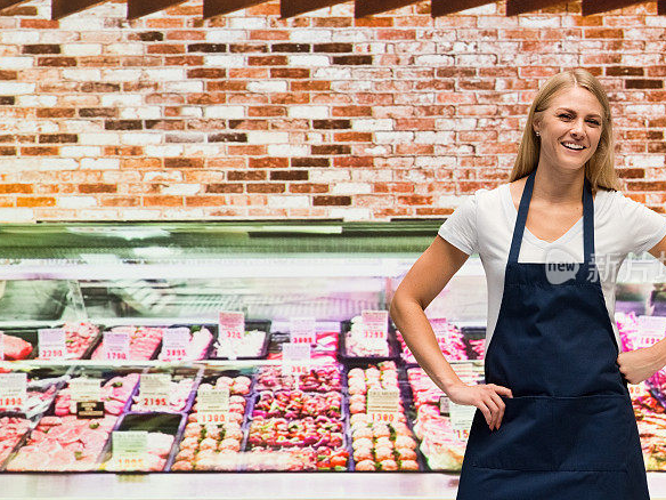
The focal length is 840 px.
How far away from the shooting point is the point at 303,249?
2904mm

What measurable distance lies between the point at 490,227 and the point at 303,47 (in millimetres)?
3209

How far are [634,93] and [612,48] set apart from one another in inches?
11.2

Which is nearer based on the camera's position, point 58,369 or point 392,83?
point 58,369

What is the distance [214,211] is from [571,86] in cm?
325

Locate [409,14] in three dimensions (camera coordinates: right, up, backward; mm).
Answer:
(439, 1343, -4827)

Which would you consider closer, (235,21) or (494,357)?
(494,357)

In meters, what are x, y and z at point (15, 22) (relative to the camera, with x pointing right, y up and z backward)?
(-1.80, 1.29, -4.82)

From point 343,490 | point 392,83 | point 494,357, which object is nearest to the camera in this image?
point 494,357

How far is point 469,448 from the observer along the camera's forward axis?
1838 mm

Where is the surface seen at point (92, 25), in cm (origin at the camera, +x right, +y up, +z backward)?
(-136, 127, -481)

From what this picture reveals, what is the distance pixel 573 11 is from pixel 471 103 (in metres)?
0.78

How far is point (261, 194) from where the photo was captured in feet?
15.8

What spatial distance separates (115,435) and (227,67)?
256 centimetres

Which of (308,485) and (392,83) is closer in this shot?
(308,485)

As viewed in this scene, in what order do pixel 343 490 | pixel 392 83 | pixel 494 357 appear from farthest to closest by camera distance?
pixel 392 83 → pixel 343 490 → pixel 494 357

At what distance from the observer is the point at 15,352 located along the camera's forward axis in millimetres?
3110

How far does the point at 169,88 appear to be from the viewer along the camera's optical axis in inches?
190

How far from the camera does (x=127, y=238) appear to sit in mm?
2870

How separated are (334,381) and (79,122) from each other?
2495 mm

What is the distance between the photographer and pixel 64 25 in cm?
481

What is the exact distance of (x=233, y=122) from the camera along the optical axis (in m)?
4.81

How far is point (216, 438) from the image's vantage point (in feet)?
9.85
